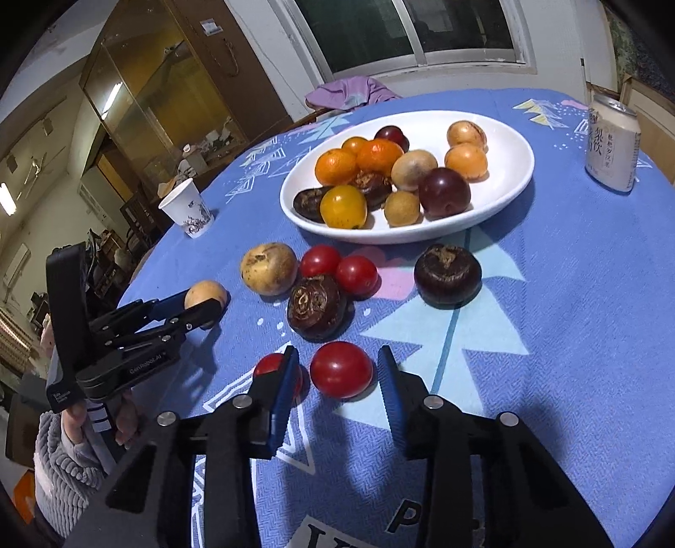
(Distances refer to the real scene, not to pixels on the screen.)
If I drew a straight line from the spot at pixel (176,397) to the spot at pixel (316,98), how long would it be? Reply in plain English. Best guess: 119.9 cm.
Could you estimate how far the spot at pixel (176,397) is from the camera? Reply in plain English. It's roughly 18.2 cm from the lens.
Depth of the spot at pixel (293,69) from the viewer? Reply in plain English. Its depth is about 101.6 cm.
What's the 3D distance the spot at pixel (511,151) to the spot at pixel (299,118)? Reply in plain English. Looks like 144.2 cm.
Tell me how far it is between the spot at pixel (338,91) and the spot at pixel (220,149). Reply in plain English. Around 75.2 cm.
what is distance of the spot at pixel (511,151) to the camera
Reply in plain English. It's about 18.4 cm away.
